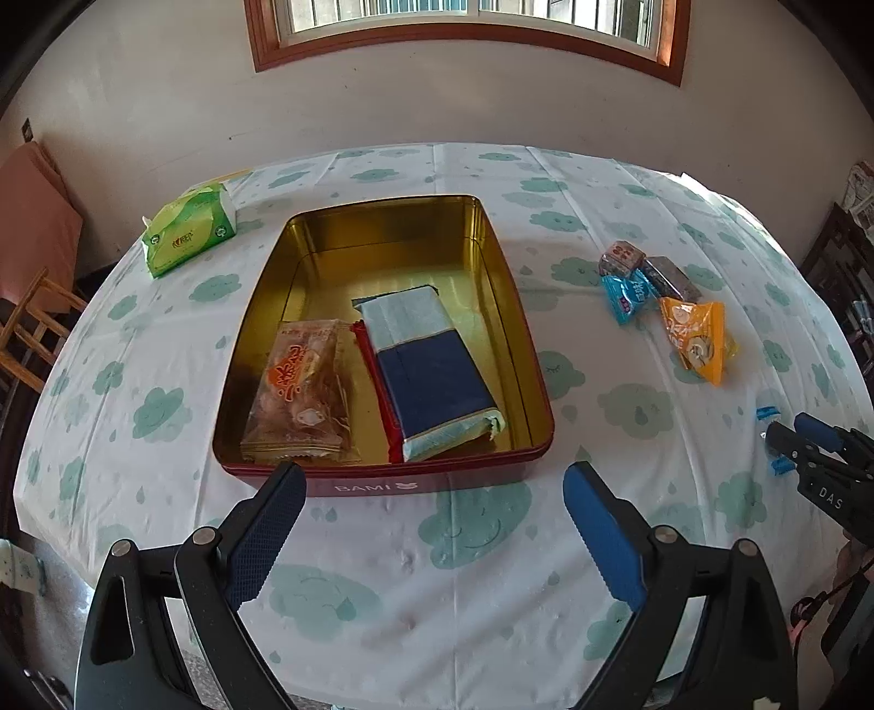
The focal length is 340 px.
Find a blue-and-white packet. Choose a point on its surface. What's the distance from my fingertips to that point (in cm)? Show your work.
Where the fingertips would meet: at (434, 459), depth ~ 13.1 cm
Blue-and-white packet: at (432, 366), depth ~ 19.3 cm
Ahead = object depth - fingertip depth = 19.3 - 13.1 = 6.2 cm
Right of the fingertips ~ -0.1 cm
Down from the fingertips ~ -3.7 cm
Straight-line distance = sqrt(ahead**2 + right**2 + down**2) = sqrt(6.2**2 + (-0.1)**2 + (-3.7)**2) = 7.2 cm
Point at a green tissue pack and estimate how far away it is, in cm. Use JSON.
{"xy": [189, 235], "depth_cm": 30.9}
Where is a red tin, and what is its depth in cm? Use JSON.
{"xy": [383, 203], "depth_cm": 27.3}
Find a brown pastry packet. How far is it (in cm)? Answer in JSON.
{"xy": [301, 388], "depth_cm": 16.8}
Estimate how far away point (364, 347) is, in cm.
22.8
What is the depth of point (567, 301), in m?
0.26
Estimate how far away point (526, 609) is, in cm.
14.1
